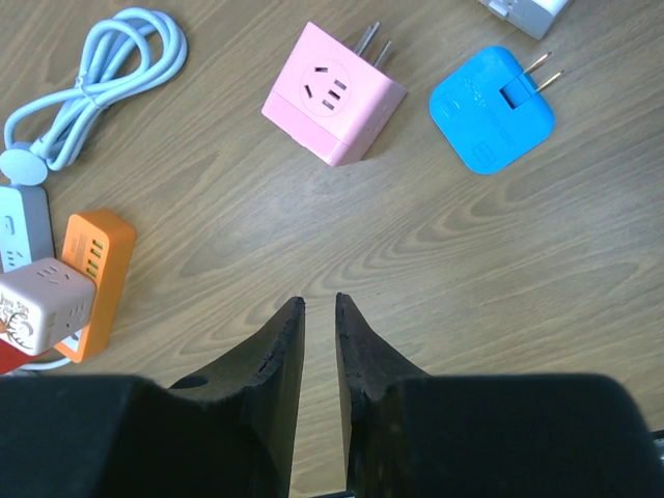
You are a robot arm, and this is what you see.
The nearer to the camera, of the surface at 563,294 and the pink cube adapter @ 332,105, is the pink cube adapter @ 332,105.
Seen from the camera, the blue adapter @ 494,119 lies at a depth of 24.4cm.
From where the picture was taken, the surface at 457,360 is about 31.1cm away.
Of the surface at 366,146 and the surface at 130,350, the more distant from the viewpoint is the surface at 130,350.
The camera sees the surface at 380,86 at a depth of 22.2cm.
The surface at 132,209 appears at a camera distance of 37.6cm.
